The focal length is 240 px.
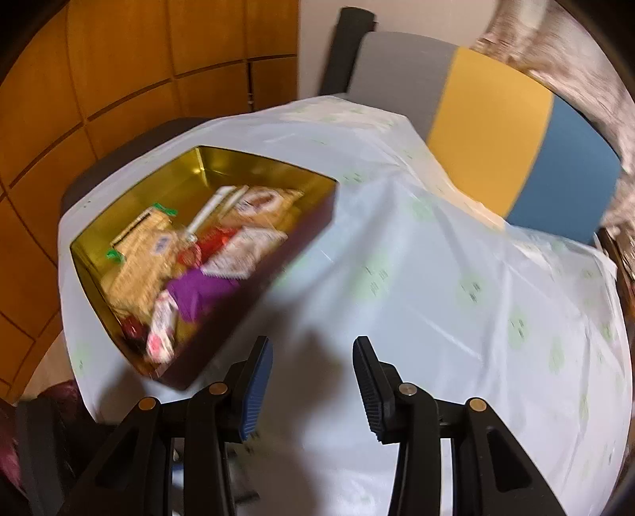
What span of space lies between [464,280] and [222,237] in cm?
29.2

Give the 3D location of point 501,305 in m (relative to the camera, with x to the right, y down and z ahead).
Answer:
(0.245, 0.037, 0.245)

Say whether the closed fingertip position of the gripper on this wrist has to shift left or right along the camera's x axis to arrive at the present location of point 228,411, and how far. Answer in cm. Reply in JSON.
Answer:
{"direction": "left", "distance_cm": 2.8}

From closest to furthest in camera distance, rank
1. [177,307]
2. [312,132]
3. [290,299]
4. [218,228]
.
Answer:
[177,307], [290,299], [218,228], [312,132]

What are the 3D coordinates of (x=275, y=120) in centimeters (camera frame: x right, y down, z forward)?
(-9.3, -39.8, 52.4)

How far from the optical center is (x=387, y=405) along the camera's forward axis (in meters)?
0.069

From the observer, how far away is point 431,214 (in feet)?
1.049

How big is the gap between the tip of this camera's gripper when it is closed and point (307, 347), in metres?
0.083

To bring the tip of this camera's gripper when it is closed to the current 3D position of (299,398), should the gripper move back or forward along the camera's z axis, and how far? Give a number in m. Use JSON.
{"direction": "forward", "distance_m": 0.053}

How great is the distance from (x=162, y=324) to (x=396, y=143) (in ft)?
2.163

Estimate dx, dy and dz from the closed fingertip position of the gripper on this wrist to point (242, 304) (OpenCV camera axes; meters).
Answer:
(-0.062, -0.012, 0.076)

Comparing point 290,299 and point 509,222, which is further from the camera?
point 509,222

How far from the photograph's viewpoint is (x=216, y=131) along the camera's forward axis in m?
0.485

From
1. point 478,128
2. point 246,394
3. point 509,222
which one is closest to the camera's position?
point 246,394

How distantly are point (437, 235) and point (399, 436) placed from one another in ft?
0.966

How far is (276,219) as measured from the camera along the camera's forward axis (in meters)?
0.259

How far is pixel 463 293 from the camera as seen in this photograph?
0.820 feet

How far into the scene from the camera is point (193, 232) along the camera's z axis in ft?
0.884

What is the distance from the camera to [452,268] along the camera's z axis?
0.270m

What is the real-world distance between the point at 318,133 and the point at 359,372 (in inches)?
20.10

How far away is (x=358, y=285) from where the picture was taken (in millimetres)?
239

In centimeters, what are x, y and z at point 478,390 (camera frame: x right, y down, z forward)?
(17.0, 11.7, 18.7)

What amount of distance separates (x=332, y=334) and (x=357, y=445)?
103mm

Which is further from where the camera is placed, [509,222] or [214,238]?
[509,222]

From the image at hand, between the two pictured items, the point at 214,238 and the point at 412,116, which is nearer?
the point at 214,238

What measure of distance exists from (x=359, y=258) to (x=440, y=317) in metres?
0.111

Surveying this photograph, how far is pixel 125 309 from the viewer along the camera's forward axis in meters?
0.196
